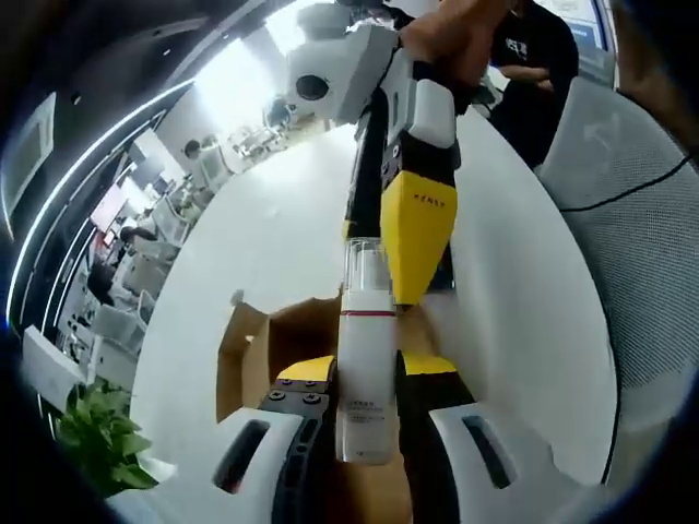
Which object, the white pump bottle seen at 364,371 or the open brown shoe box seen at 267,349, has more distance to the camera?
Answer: Probably the open brown shoe box.
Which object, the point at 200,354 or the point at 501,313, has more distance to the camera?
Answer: Probably the point at 200,354.
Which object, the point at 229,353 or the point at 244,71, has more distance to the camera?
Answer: Probably the point at 244,71.
